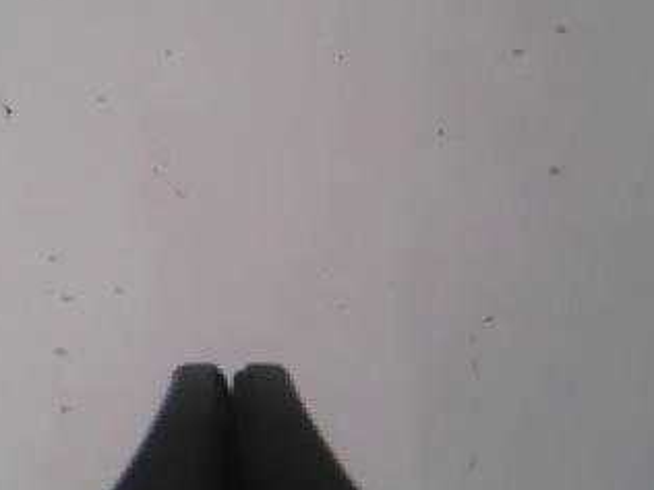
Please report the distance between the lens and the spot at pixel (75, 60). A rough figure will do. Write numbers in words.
Two hundred thirty-nine millimetres

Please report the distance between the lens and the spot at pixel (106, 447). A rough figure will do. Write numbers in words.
Two hundred thirty-three millimetres

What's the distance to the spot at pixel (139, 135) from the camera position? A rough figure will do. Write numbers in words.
Two hundred thirty-nine millimetres

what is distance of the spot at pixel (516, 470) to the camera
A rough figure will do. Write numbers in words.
Two hundred forty-one millimetres

